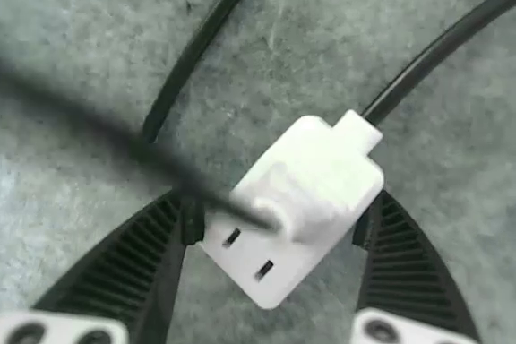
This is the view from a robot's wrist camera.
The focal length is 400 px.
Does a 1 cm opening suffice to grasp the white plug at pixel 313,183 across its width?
No.
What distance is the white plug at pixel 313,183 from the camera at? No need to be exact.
11 cm.
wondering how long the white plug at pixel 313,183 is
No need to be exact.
6 cm.
